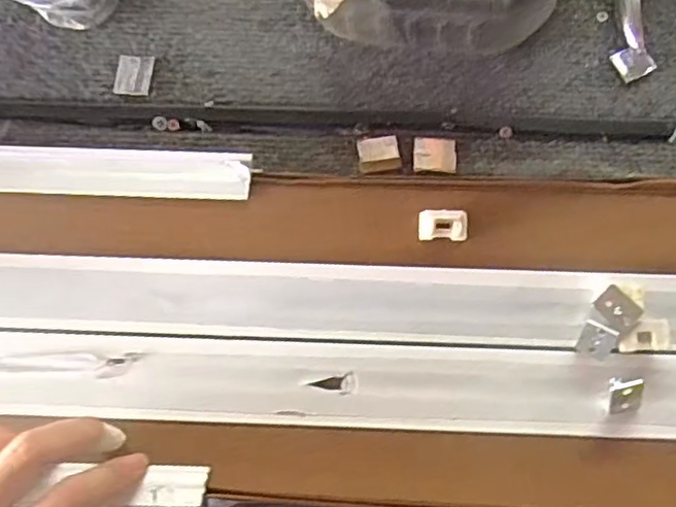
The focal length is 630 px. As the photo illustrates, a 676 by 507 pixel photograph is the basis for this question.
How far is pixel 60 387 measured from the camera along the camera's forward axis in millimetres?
329

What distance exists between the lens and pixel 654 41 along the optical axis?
0.359 metres

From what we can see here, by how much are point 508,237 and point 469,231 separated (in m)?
0.021

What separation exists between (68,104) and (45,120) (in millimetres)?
16

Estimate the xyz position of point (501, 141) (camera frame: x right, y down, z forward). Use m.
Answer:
(0.094, -0.064, 0.358)

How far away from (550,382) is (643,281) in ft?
0.224

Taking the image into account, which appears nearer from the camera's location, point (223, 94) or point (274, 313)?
point (274, 313)

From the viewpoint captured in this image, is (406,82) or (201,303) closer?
(201,303)

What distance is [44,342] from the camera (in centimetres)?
33.8

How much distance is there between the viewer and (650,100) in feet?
1.139

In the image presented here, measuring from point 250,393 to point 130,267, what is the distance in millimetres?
90

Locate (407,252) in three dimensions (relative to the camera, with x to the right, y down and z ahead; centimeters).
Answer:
(3.7, 0.0, 32.7)

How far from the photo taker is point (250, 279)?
33.4 cm

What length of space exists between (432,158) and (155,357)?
0.181 metres

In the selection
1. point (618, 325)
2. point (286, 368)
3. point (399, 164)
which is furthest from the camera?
point (399, 164)

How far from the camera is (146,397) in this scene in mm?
324

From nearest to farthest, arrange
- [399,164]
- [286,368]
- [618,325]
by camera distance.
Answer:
[618,325] < [286,368] < [399,164]

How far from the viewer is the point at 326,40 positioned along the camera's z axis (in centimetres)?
38.1

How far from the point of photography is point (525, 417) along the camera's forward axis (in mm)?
305

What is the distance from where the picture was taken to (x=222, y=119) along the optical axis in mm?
377

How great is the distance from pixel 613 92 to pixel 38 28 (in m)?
0.340

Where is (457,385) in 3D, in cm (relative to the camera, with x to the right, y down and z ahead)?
(6.0, 6.7, 31.3)
